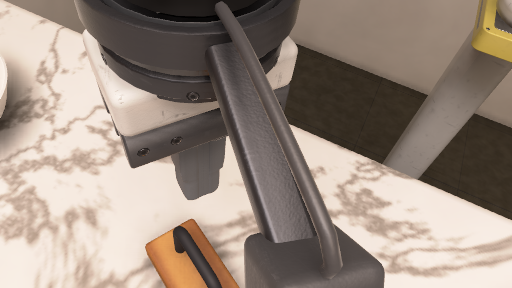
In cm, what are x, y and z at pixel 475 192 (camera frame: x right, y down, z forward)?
(91.3, 20.2, 160.7)

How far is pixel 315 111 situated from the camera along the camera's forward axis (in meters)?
1.780

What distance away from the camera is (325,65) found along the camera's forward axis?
198.1 cm

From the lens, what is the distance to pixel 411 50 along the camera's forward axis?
180.3 cm

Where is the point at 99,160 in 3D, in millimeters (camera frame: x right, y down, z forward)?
(-171, 18, 423)

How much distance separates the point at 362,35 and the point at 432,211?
157.8 cm

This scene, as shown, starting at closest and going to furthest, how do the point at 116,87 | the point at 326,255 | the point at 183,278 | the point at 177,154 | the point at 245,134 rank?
the point at 326,255 → the point at 245,134 → the point at 116,87 → the point at 177,154 → the point at 183,278

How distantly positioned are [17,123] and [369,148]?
1.462m

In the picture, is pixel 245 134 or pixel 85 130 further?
pixel 85 130

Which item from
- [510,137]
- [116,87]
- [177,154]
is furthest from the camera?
[510,137]

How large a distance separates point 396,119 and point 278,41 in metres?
1.817

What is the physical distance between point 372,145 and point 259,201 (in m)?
1.688

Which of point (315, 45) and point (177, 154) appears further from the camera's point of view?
point (315, 45)

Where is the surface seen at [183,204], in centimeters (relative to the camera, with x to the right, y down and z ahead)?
(-7.6, 6.3, 40.3)

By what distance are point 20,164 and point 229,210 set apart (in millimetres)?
227

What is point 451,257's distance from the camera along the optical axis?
0.401 m

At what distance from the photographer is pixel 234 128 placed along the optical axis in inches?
3.63

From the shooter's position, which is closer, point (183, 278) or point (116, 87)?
point (116, 87)

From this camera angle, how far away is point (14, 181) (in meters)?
0.397

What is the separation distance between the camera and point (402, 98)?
6.227 feet

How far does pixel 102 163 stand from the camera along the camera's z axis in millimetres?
421

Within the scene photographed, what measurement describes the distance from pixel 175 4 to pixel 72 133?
15.38 inches

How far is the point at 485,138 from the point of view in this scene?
5.901 ft
